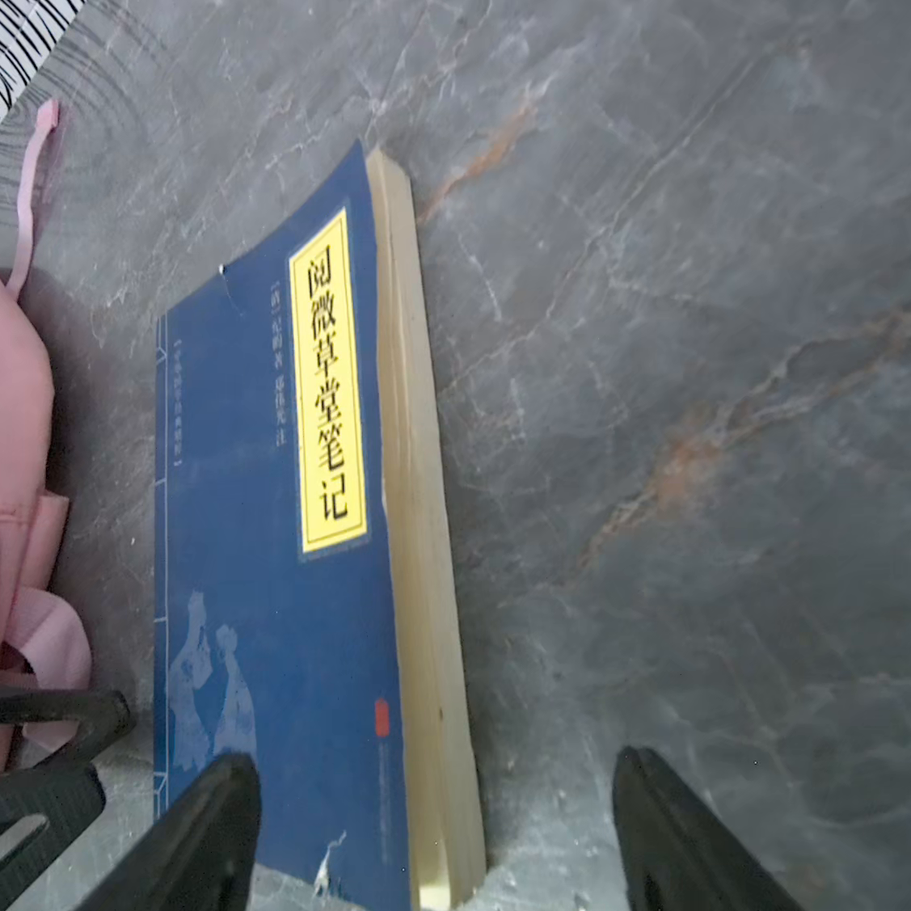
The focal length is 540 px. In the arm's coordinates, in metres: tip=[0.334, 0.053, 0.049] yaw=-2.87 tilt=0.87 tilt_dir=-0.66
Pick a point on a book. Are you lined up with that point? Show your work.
Book: at (307, 634)
Going straight down, the gripper lands at: (526, 726)
Error right in the picture ≈ -0.060 m
Error up in the picture ≈ 0.018 m
Picture right, in the arm's axes = (cos(yaw), sin(yaw)) = (cos(-2.87), sin(-2.87)) = (-0.963, -0.268)
Picture up, in the arm's axes = (-sin(yaw), cos(yaw)) = (0.268, -0.963)
Move = error right × picture right + error up × picture up = -0.060 × (-0.963, -0.268) + 0.018 × (0.268, -0.963) = (0.063, -0.001) m
Goal = tip + move = (0.334, 0.053) + (0.063, -0.001) = (0.397, 0.052) m
Length of the move = √(0.063² + (-0.001)²) = 0.063 m
Lined up (within 0.02 m)? 0.063 ≥ 0.02, so no
